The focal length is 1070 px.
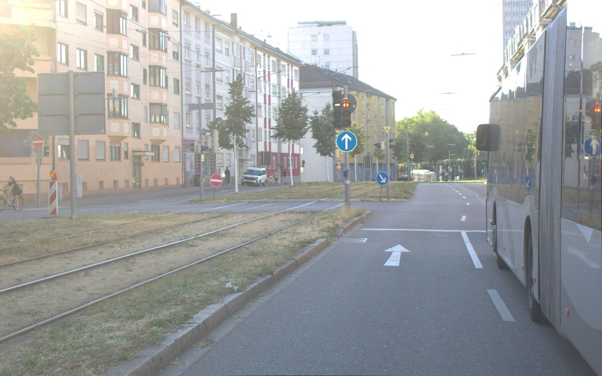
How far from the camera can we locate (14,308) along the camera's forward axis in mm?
11551

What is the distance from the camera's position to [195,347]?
8.76m

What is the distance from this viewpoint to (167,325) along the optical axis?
30.0ft

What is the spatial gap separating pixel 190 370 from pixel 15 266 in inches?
371

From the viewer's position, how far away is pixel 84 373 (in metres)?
7.24

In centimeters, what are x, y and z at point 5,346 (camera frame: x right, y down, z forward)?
(-242, 132, 884)

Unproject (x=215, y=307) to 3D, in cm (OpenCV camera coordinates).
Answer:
(-82, 121, 1061)

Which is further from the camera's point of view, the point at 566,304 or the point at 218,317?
the point at 218,317

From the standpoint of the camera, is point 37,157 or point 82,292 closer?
point 82,292

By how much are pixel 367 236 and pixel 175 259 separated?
7.49 meters

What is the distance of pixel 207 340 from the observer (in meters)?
9.16

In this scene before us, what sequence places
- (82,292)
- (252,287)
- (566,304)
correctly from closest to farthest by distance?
(566,304), (252,287), (82,292)

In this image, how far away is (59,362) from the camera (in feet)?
25.2

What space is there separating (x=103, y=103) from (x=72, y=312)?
67.9ft

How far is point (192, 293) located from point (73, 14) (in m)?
53.6

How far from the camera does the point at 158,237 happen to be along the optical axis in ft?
78.6

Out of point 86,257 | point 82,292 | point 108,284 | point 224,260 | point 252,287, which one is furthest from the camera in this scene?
point 86,257

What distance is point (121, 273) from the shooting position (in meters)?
15.4

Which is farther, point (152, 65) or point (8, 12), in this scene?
point (152, 65)

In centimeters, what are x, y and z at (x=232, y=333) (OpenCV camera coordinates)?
(-60, 134, 970)

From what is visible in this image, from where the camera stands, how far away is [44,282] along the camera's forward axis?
13883 millimetres

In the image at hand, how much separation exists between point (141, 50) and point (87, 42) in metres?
11.2

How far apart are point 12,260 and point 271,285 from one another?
21.6 ft
